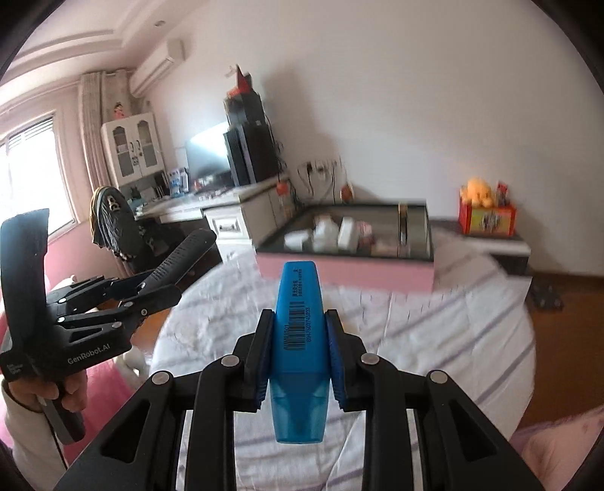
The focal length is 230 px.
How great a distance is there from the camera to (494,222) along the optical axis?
879 mm

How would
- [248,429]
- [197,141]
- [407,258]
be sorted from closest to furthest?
[248,429] < [407,258] < [197,141]

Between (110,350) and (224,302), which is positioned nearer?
(110,350)

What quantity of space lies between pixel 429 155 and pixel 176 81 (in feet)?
7.29

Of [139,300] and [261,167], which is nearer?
[139,300]

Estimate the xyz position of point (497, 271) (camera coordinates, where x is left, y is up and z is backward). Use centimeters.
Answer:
(-31.7, -2.0, -26.8)

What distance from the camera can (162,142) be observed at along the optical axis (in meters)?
1.93

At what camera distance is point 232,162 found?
126.3 centimetres

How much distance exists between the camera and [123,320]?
122mm

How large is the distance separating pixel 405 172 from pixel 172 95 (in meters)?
2.16

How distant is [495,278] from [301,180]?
138.9 cm

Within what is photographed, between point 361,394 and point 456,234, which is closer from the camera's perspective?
point 361,394

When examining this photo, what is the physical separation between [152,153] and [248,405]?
2.65m

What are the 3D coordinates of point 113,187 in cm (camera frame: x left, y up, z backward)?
(142.0, 54.7, -131.2)

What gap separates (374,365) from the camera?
0.240ft

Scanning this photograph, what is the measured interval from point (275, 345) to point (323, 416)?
3.9cm

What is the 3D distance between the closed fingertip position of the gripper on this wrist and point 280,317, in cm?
2.3

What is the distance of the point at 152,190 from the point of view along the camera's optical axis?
2105 millimetres

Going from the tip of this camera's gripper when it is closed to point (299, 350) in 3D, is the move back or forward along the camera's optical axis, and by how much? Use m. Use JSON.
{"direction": "back", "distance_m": 0.034}

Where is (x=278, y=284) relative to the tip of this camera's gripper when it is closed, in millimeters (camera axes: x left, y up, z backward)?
(32, -5, -245)

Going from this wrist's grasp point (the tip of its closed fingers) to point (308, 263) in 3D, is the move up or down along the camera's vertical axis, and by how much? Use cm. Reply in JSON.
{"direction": "up", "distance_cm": 3.4}

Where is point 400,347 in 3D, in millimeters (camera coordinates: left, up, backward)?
(-109, -94, -219)

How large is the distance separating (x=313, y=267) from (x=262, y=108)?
59.09 inches

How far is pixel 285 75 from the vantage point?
3.834 ft

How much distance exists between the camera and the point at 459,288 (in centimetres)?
26.7

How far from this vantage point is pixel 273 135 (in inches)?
56.43

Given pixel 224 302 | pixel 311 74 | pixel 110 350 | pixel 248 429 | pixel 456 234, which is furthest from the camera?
pixel 311 74
